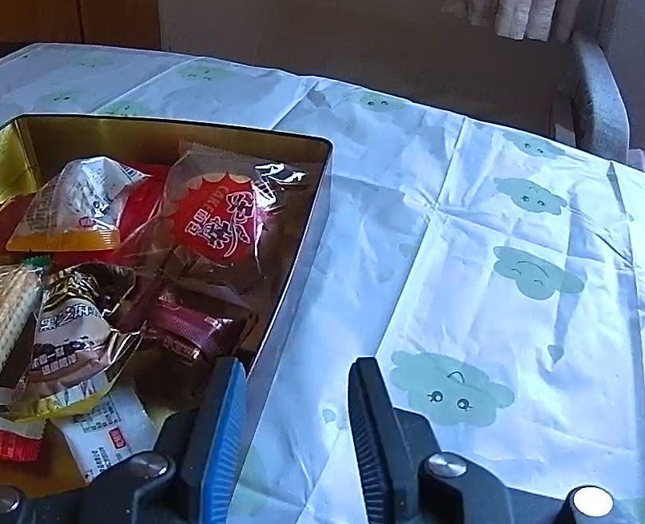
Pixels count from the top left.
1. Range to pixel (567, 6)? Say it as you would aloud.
ninety-four centimetres
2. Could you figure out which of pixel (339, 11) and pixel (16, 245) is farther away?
pixel (339, 11)
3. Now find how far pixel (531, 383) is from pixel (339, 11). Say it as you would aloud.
one hundred thirty-eight centimetres
